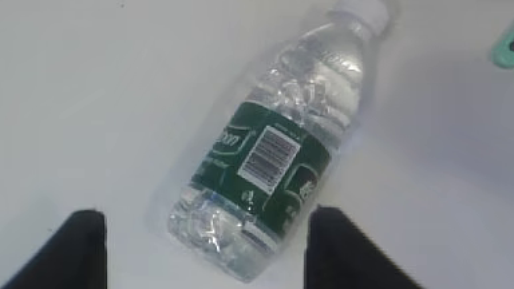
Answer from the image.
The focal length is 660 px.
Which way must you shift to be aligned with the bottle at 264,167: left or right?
To reach the bottle at 264,167, the hand has to go right.
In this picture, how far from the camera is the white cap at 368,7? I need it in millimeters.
In this image, the depth of the white cap at 368,7 is roughly 383 millimetres.
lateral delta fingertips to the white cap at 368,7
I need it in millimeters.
The horizontal offset in the image from the tool tip to the white cap at 368,7 is 98 millimetres to the right.
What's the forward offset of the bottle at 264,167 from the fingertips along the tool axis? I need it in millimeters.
The gripper's remaining advance to be level with the bottle at 264,167 is 201 millimetres.
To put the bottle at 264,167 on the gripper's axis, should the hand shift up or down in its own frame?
To aim directly at the bottle at 264,167, the end effector must shift, in its own frame, down.
